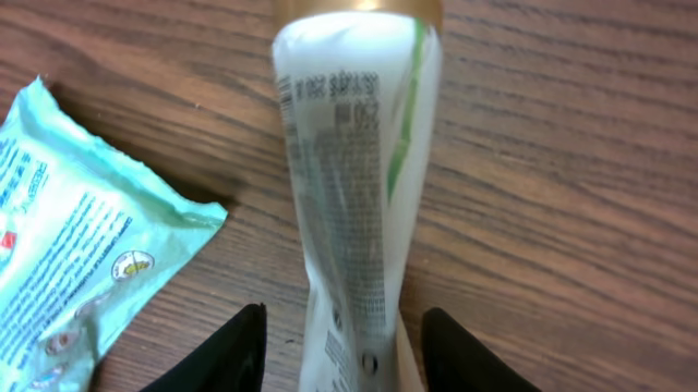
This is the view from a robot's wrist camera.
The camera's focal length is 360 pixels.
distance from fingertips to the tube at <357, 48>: 72 mm
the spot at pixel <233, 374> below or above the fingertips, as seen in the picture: below
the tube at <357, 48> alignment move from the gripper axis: right: 3 mm, then up: 68 mm
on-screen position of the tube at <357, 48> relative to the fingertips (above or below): above
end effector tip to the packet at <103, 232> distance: 88 mm
